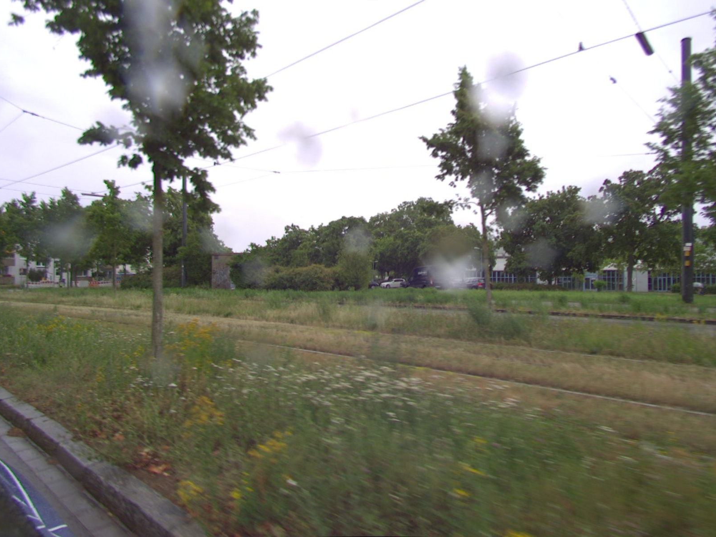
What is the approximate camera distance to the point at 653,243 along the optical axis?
32202 mm

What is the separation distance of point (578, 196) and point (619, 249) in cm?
1077

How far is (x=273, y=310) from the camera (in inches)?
670

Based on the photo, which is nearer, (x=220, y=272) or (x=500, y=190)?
(x=500, y=190)

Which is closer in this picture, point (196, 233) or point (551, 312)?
point (551, 312)

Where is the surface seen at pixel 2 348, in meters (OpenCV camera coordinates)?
(-5.75, 1.26, 7.48)

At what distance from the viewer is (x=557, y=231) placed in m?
39.1

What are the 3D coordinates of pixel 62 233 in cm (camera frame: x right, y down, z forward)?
(-1943, -224, 3024)

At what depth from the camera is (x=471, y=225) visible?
57.8 metres

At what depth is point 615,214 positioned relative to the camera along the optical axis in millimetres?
32338

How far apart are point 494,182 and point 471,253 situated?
4436cm

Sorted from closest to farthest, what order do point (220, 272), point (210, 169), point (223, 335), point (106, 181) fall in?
point (210, 169), point (223, 335), point (106, 181), point (220, 272)

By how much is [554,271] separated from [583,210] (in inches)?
233

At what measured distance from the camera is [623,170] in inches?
1317

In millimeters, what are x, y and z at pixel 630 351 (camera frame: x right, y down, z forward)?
(5236, 1550, 8381)

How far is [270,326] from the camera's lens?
13.4 meters

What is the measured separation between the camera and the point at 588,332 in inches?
385

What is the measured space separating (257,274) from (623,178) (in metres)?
30.0

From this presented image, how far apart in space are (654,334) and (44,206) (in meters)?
34.4

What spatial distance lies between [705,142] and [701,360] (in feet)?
16.4

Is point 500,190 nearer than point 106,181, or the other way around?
point 500,190

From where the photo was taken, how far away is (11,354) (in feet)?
22.1

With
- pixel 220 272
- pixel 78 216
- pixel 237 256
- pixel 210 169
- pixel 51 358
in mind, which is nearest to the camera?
pixel 210 169
